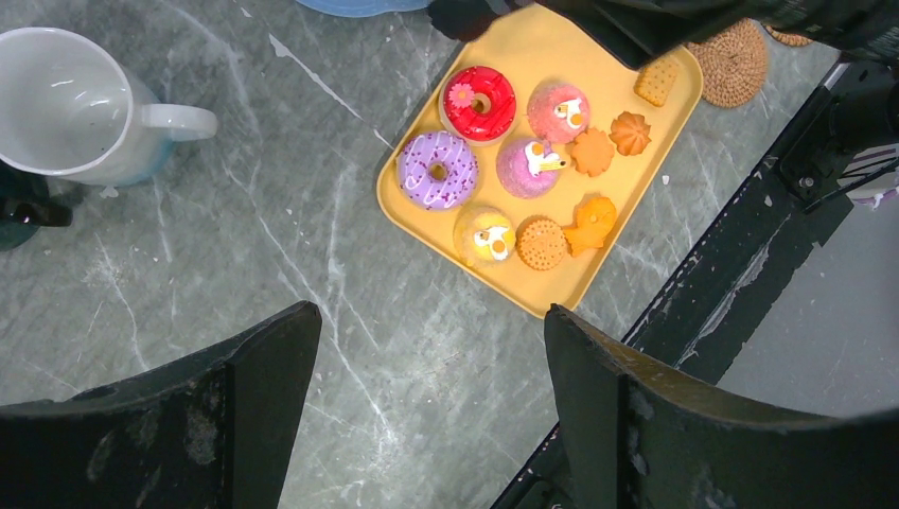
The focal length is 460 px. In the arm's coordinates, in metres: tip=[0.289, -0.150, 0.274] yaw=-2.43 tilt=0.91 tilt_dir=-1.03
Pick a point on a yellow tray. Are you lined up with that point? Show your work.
Yellow tray: at (532, 47)
Spot straight below the gripper: (377, 278)
Gap right in the image ≈ 0.140 m
Gap up in the image ≈ 0.219 m
Image right, in the arm's axes = (cos(yaw), sin(yaw)) = (cos(-2.43), sin(-2.43)) = (-0.757, -0.653)
Image up, in the arm's axes = (-sin(yaw), cos(yaw)) = (0.653, -0.757)
Move = gap right · image right + gap up · image up = 0.140 · (-0.757, -0.653) + 0.219 · (0.653, -0.757) = (0.037, -0.257) m
Goal = tip + move = (0.289, -0.150) + (0.037, -0.257) = (0.326, -0.407) m
Length of the move = √(0.037² + (-0.257)²) = 0.260 m
Lined up (within 0.02 m)? 0.260 ≥ 0.02, so no
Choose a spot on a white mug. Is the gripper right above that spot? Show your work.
White mug: at (88, 127)
Spot straight below the gripper: (377, 278)
Gap right in the image ≈ -0.223 m
Gap up in the image ≈ 0.115 m
Image right, in the arm's axes = (cos(yaw), sin(yaw)) = (cos(-2.43), sin(-2.43)) = (-0.757, -0.653)
Image up, in the arm's axes = (-sin(yaw), cos(yaw)) = (0.653, -0.757)
Move = gap right · image right + gap up · image up = -0.223 · (-0.757, -0.653) + 0.115 · (0.653, -0.757) = (0.244, 0.059) m
Goal = tip + move = (0.289, -0.150) + (0.244, 0.059) = (0.533, -0.091) m
Length of the move = √(0.244² + 0.059²) = 0.251 m
Lined up (within 0.02 m)? 0.251 ≥ 0.02, so no
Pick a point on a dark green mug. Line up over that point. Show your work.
Dark green mug: at (29, 211)
Spot straight below the gripper: (377, 278)
Gap right in the image ≈ -0.227 m
Gap up in the image ≈ 0.045 m
Image right, in the arm's axes = (cos(yaw), sin(yaw)) = (cos(-2.43), sin(-2.43)) = (-0.757, -0.653)
Image up, in the arm's axes = (-sin(yaw), cos(yaw)) = (0.653, -0.757)
Move = gap right · image right + gap up · image up = -0.227 · (-0.757, -0.653) + 0.045 · (0.653, -0.757) = (0.201, 0.114) m
Goal = tip + move = (0.289, -0.150) + (0.201, 0.114) = (0.490, -0.036) m
Length of the move = √(0.201² + 0.114²) = 0.231 m
Lined up already (within 0.02 m)? 0.231 ≥ 0.02, so no
